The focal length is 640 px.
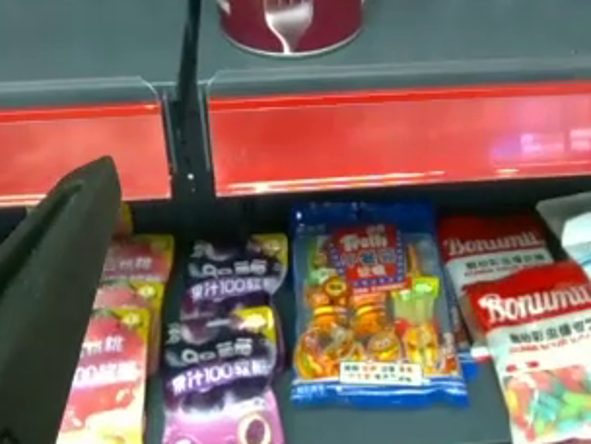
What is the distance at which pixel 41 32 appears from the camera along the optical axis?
29.5cm

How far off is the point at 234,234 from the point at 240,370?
0.547 ft

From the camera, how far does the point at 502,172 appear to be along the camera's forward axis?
26.9cm

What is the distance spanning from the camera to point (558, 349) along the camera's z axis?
0.601 meters

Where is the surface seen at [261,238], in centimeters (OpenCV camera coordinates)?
(-3.5, 1.9, 70.2)

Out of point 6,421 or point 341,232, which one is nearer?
point 6,421

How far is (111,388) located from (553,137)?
466 mm

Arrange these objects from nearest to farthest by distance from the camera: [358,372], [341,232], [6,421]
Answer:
[6,421]
[358,372]
[341,232]

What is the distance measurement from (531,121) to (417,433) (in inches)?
15.55

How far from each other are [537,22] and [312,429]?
16.56 inches

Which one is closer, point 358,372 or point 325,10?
point 325,10

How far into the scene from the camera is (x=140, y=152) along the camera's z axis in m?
0.266

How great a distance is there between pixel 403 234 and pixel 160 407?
299 millimetres

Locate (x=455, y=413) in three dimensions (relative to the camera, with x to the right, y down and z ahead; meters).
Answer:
(0.149, 0.177, 0.592)

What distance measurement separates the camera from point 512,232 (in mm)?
709

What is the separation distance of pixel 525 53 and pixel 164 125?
153 millimetres

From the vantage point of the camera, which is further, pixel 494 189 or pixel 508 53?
pixel 494 189

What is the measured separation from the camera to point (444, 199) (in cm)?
73.9

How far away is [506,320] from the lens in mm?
617

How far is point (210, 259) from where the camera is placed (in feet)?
2.291

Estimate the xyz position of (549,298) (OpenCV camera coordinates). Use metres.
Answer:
(0.250, 0.076, 0.624)

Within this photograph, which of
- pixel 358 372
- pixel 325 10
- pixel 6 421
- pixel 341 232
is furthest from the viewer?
pixel 341 232

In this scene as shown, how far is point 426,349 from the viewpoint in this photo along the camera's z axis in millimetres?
606
